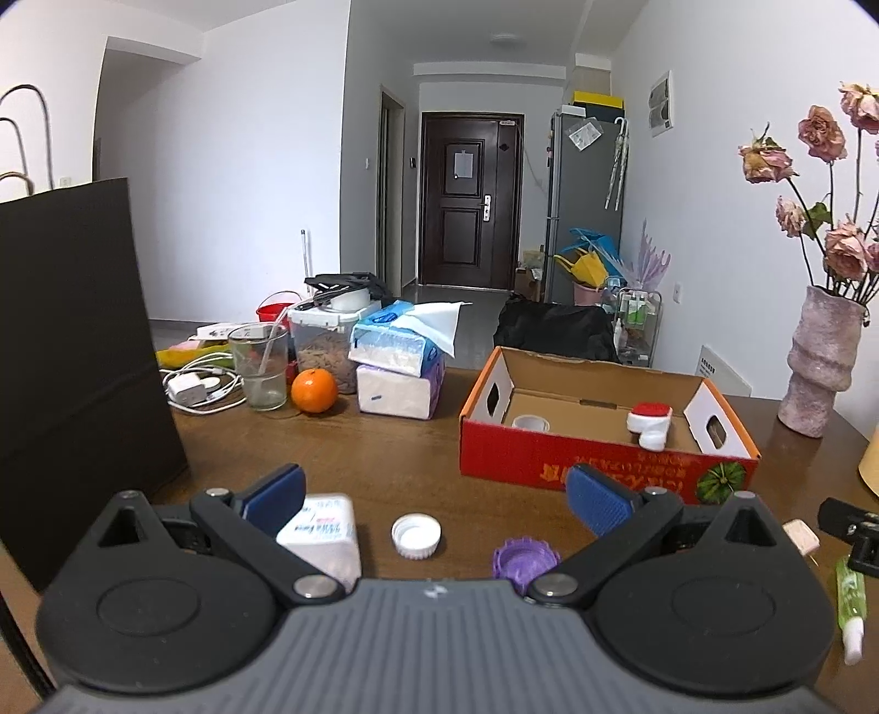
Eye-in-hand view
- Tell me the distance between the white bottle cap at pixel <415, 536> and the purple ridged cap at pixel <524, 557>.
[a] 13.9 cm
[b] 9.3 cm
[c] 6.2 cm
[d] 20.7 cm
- [b]
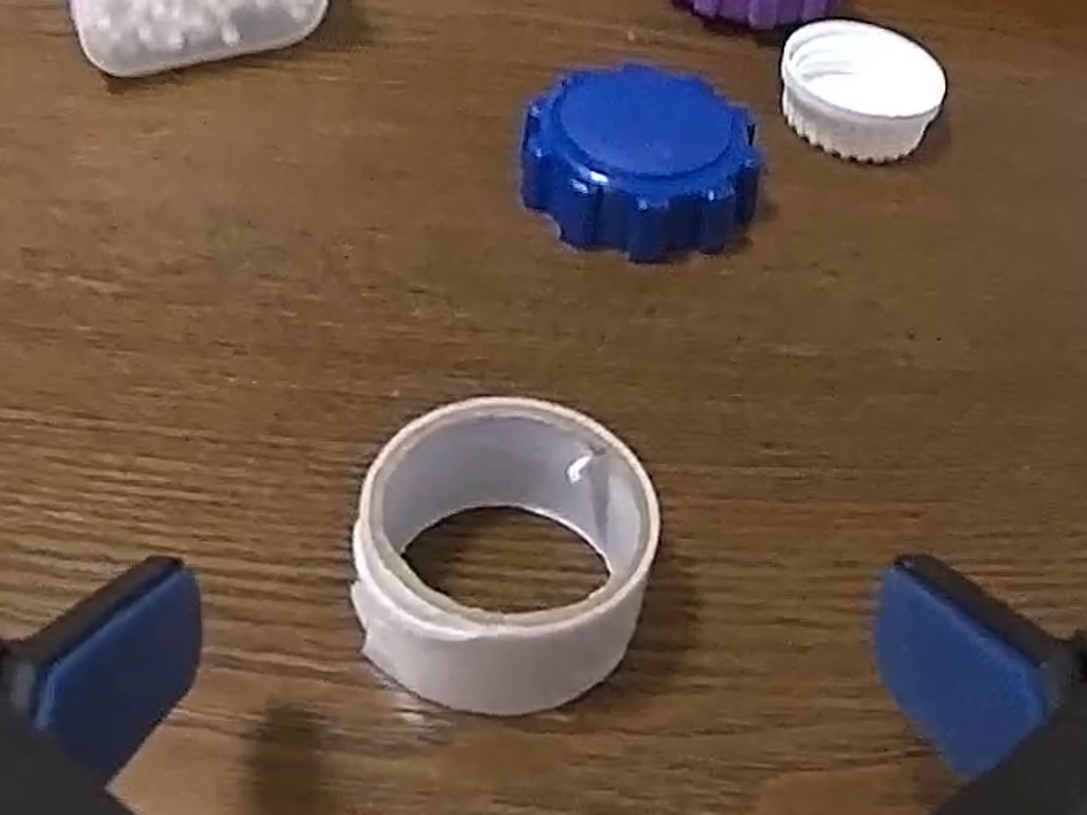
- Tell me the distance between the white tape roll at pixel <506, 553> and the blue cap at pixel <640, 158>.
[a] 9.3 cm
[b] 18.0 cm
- [a]
